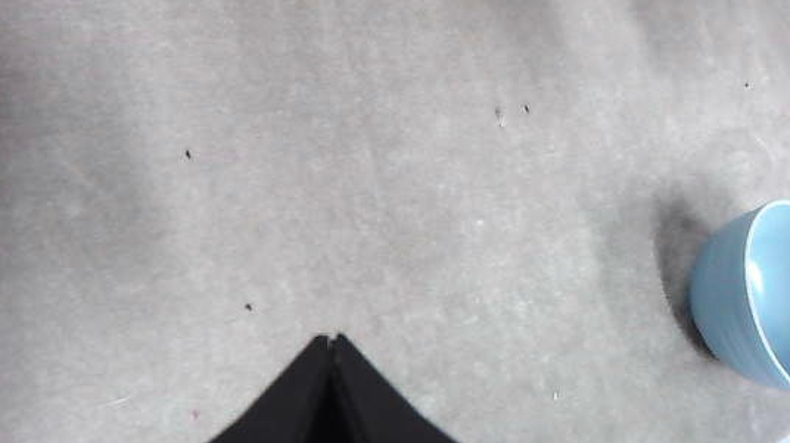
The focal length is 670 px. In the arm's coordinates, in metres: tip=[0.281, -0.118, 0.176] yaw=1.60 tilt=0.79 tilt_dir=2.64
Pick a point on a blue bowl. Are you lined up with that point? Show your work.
Blue bowl: at (749, 296)
Spot straight below the gripper: (142, 410)
Offset right in the image ≈ 0.318 m
Offset up in the image ≈ 0.061 m
Image right, in the arm's axes = (cos(yaw), sin(yaw)) = (cos(1.60), sin(1.60)) = (-0.029, 1.000)
Image up, in the arm's axes = (-sin(yaw), cos(yaw)) = (-1.000, -0.029)
Move = offset right · image right + offset up · image up = 0.318 · (-0.029, 1.000) + 0.061 · (-1.000, -0.029) = (-0.070, 0.316) m
New position = tip + move = (0.281, -0.118) + (-0.070, 0.316) = (0.211, 0.198) m
Distance to move = √((-0.070)² + 0.316²) = 0.324 m
Lined up (within 0.02 m)? 0.324 ≥ 0.02, so no
